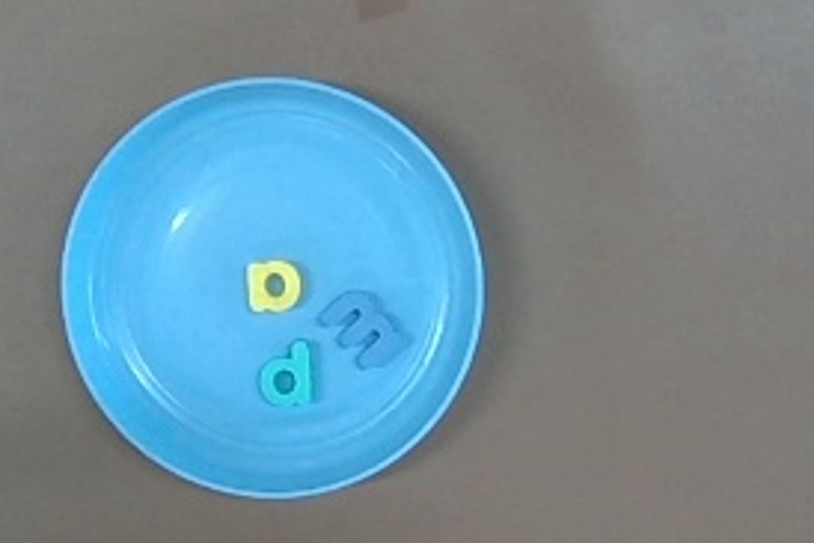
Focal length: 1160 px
[INFO] width of the blue plate in scene: 0.197 metres
[INFO] lens-to-blue plate distance: 0.555 metres
